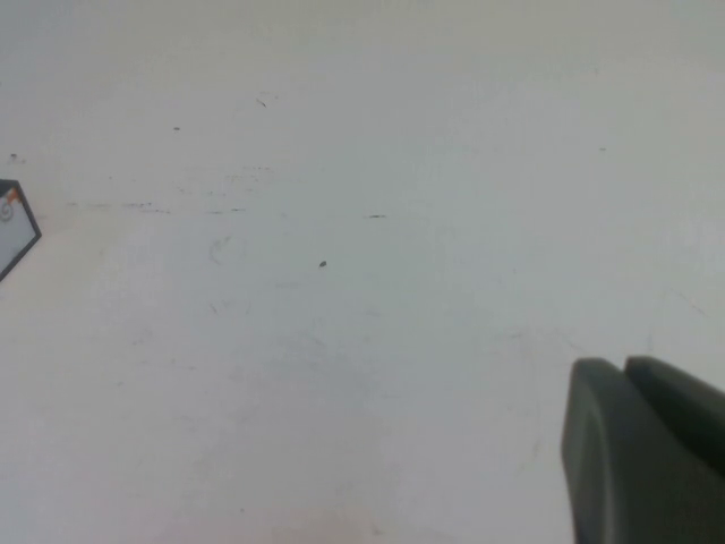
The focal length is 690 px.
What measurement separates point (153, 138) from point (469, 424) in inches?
10.86

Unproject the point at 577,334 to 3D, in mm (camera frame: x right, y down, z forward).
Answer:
(101, 22, 321)

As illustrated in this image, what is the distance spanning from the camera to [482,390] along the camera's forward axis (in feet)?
0.99

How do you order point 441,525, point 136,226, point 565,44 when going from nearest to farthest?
point 441,525 < point 136,226 < point 565,44

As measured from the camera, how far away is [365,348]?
1.035 feet

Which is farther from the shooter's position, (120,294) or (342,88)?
(342,88)

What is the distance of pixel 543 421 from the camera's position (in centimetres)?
28.8

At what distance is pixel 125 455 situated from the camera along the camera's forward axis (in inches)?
10.76

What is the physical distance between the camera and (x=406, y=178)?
39.2 centimetres

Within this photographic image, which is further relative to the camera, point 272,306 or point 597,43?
point 597,43

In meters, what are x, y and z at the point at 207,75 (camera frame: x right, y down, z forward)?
(-0.110, -0.153, 0.499)

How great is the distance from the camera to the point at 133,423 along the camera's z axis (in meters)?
0.28

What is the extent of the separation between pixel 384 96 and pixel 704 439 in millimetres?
415

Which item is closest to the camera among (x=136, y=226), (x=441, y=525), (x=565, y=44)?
(x=441, y=525)

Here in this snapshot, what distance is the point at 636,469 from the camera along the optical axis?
0.168ft

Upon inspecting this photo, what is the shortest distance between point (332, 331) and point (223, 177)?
0.14m

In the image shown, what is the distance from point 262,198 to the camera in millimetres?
385

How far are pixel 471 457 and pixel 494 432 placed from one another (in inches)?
0.63

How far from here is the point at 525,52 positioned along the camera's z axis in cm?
50.4

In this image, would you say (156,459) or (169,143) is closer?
(156,459)

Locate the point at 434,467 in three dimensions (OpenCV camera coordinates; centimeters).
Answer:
(2.9, 7.2, 27.4)

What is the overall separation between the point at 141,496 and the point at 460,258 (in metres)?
0.19

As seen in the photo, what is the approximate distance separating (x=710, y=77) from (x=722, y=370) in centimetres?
26.6
